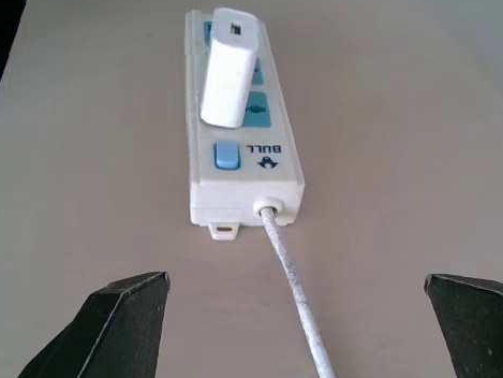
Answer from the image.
0.04 meters of clearance, enough for the charger at (227, 82)?
Answer: Yes.
Can you estimate how long the charger at (227, 82) is?
Answer: 0.060 meters.
Depth to the strip at (240, 170), please.
Answer: 0.215 meters.
